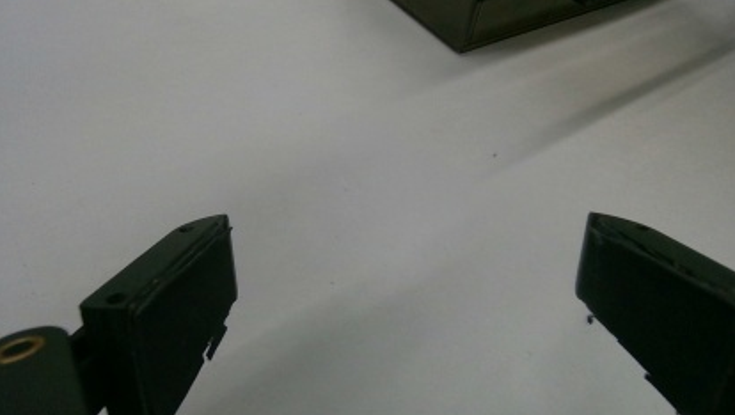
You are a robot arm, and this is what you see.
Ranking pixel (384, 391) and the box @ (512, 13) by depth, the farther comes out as the box @ (512, 13).
